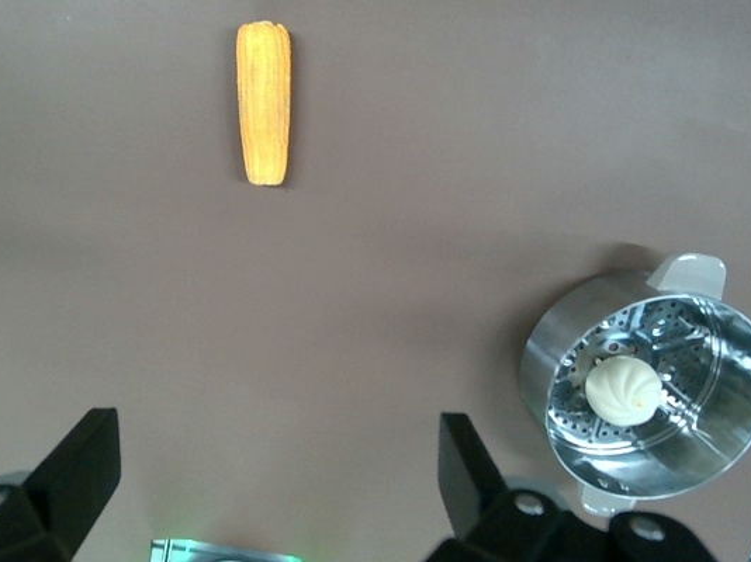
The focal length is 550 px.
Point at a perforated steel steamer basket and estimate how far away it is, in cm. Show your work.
Pixel: (668, 319)
Edges: (594, 280), (707, 481)
Apparent size = √((707 - 594)² + (481 - 280)²) = 231 px
Actual size ≈ 25.1 cm
Depth = focal length · actual size / apparent size = 550 · 25.1 / 231 = 59.8 cm
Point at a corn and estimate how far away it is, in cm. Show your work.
Pixel: (262, 45)
Edges: (263, 21), (263, 184)
Apparent size = 184 - 21 = 163 px
Actual size ≈ 15.2 cm
Depth = focal length · actual size / apparent size = 550 · 15.2 / 163 = 51.3 cm
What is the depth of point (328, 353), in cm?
62.6
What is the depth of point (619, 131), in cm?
56.5
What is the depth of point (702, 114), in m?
0.56
